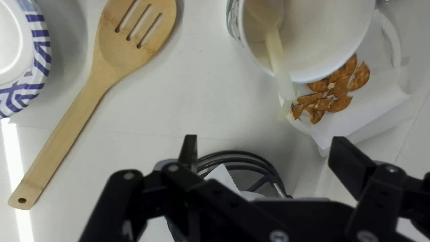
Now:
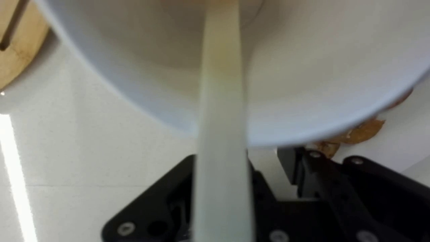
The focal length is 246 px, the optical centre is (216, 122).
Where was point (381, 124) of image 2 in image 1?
[350, 99]
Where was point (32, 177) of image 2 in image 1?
[134, 128]
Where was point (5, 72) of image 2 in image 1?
[138, 61]
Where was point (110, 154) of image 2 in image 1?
[183, 115]
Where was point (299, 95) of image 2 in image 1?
[305, 67]
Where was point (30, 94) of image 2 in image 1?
[144, 75]
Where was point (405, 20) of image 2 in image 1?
[343, 40]
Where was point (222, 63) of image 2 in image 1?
[278, 54]
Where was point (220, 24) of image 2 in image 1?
[273, 38]
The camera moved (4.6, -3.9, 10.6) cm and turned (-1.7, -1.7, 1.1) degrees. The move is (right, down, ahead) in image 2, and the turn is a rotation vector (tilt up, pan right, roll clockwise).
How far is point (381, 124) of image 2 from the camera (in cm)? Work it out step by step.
In image 1: (350, 99)
Lens distortion: small
Without the rotation = (350, 99) rotated by (1.7, 1.7, -1.1) degrees = (360, 88)
Parallax in y = 88 - 124 = -36 px
Pixels from centre = 88 - 122 = -34 px
Depth = (focal length * move down - pixels from centre * move ahead) / parallax = (246 * (-3.9) - (-34) * 10.6) / (-36) = (-959.4 - (-360.4)) / (-36) = -599 / (-36) = 16.6 cm
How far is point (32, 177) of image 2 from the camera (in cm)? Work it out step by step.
In image 1: (134, 128)
Lens distortion: small
Without the rotation = (134, 128) rotated by (1.7, 1.7, -1.1) degrees = (142, 122)
Parallax in x = 142 - 32 = 110 px
Pixels from centre = 142 - 216 = -74 px
Depth = (focal length * move right - pixels from centre * move ahead) / parallax = (246 * 4.6 - (-74) * 10.6) / 110 = (1131.6 - (-784.4)) / 110 = 1916 / 110 = 17.4 cm
